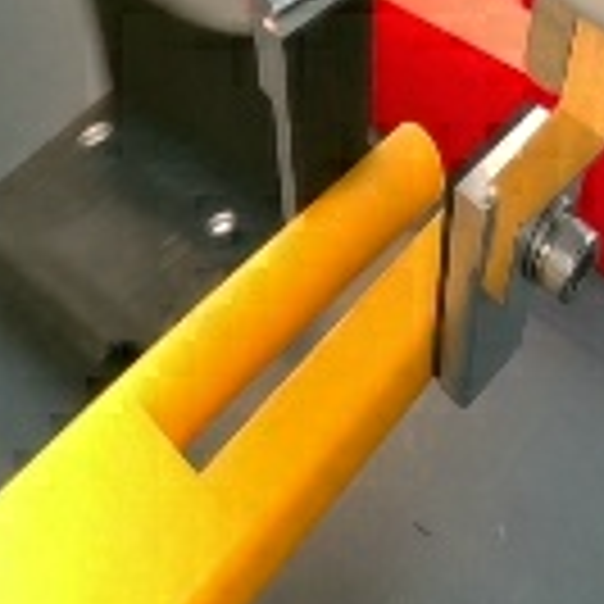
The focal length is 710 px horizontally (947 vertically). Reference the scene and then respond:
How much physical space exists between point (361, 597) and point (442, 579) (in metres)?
0.026

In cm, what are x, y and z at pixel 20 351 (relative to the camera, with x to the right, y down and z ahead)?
(-10.6, 1.5, 27.8)

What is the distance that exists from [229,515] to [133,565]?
1.7cm

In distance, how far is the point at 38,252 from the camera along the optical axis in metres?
0.279

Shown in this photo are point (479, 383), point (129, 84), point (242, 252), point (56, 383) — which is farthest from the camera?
point (129, 84)

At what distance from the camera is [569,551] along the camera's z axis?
0.217 metres

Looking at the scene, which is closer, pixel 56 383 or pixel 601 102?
pixel 601 102

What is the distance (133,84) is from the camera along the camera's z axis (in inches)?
13.13

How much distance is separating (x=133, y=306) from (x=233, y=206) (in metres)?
0.055

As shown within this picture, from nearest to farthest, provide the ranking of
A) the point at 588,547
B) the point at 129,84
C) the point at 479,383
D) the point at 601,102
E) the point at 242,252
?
the point at 601,102 < the point at 479,383 < the point at 588,547 < the point at 242,252 < the point at 129,84

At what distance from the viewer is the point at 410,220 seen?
0.169 meters

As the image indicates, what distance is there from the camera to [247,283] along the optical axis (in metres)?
0.149

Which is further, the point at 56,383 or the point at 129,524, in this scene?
the point at 56,383

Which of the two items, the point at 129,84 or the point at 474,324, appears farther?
the point at 129,84

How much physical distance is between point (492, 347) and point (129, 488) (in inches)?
2.79

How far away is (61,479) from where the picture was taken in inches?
4.90

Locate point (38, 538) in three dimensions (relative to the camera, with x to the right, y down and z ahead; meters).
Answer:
(-0.044, 0.030, 0.119)

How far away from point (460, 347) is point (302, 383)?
0.031 m

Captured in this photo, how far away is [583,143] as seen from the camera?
0.409 ft

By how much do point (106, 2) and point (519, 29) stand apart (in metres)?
0.172

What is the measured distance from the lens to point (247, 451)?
0.422 ft

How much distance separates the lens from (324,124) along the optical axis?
0.157 metres

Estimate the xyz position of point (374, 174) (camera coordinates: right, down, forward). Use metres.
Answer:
(0.017, -0.021, 0.164)
